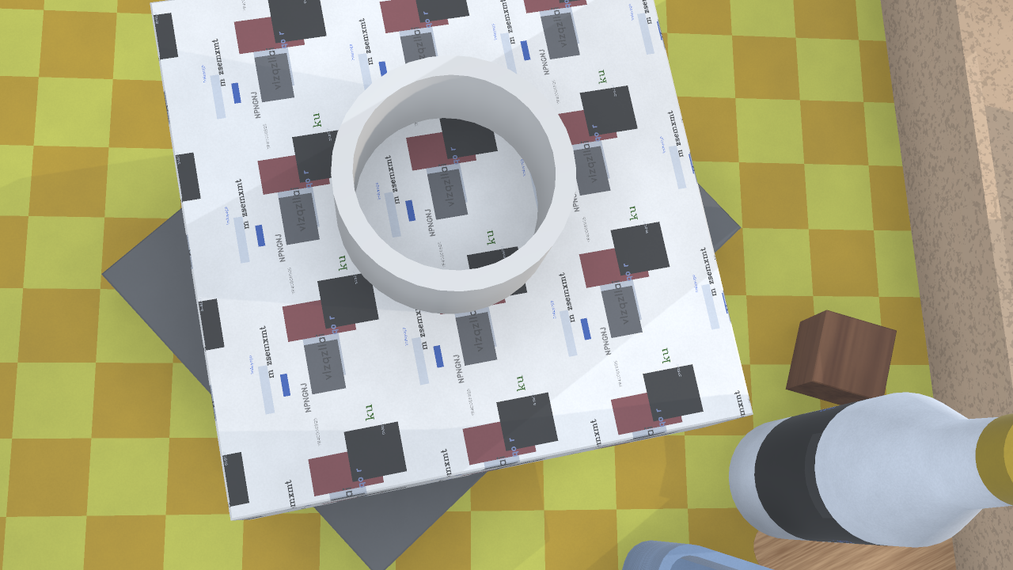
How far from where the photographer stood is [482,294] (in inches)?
16.76

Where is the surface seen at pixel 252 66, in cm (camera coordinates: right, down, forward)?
(-10.6, -9.1, 46.9)

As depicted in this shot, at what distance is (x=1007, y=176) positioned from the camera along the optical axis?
61.9cm

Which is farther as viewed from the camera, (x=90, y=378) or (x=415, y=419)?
(x=90, y=378)

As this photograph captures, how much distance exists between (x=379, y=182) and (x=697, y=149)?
0.693 ft

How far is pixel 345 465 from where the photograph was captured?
0.441 metres

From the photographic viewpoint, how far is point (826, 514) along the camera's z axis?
1.512 ft

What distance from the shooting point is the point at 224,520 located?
540 millimetres

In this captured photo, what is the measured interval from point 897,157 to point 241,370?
378 millimetres

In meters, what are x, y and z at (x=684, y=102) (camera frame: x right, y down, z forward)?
(0.096, -0.099, 0.610)

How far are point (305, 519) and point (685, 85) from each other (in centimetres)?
30.3

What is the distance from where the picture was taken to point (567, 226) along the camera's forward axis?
1.545 feet

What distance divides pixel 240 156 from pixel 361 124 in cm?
6.9

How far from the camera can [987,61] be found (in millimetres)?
632

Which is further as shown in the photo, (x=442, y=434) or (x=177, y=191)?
(x=177, y=191)

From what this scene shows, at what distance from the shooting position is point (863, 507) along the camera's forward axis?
429 millimetres

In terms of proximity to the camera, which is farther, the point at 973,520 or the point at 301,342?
the point at 973,520
